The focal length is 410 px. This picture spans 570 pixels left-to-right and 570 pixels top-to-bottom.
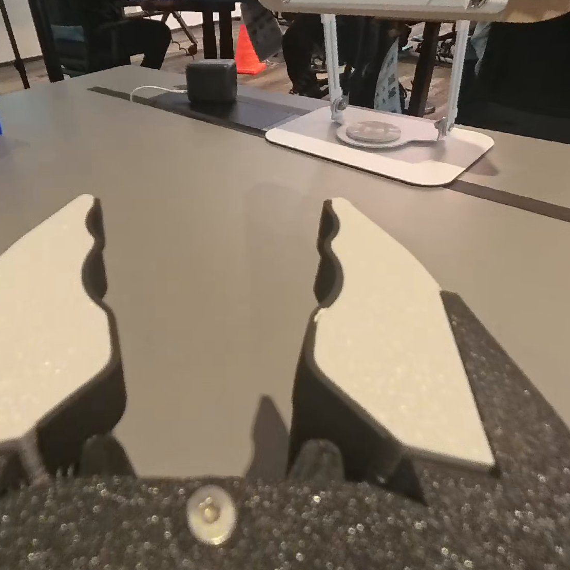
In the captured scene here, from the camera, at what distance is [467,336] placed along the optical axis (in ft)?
0.29

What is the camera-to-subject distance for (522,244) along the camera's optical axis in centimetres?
35.1

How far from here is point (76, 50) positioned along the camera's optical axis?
209.6cm

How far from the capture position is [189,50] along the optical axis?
437.4cm

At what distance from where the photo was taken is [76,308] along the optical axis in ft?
0.26

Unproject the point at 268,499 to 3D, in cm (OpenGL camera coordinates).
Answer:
(-0.3, -2.5, -5.5)

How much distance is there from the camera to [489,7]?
0.34 meters

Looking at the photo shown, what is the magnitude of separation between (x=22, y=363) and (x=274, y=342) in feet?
0.65

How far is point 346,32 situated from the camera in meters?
2.15

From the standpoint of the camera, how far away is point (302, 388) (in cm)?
8.0

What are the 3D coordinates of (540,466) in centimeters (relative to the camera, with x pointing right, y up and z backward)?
(3.4, -2.4, -7.0)
